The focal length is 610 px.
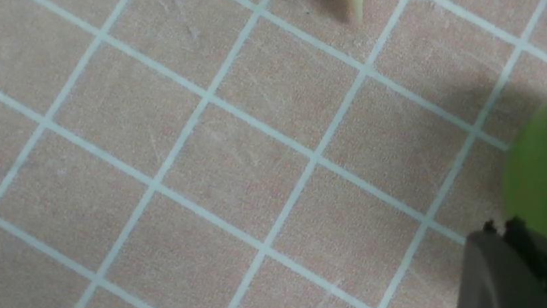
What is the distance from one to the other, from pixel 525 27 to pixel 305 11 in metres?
0.09

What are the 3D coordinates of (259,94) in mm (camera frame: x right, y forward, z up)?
(-6, 244, 24)

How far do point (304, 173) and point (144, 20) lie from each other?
9.0cm

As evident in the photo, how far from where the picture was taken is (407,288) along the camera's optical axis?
0.24 m

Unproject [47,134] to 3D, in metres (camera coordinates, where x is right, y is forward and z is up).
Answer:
(-0.089, 0.238, 0.008)

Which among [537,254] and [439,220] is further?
[439,220]

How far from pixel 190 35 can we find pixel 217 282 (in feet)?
0.33

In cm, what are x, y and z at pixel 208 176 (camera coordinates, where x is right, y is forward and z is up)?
(-2.6, 23.9, -0.9)

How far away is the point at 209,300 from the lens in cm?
23.3

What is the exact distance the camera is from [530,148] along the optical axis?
0.650 feet

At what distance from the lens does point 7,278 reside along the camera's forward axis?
0.23 m

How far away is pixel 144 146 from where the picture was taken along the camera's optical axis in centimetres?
23.9

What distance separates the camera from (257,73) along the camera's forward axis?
0.802 ft

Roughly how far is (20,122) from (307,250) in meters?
0.12

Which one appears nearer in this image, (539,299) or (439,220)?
(539,299)

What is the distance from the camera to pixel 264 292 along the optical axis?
9.24 inches

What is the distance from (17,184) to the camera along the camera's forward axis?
236 mm

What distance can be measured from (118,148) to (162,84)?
3.1cm

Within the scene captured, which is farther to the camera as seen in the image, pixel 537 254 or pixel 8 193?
pixel 8 193

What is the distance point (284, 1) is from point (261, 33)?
0.02m

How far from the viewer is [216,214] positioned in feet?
0.78
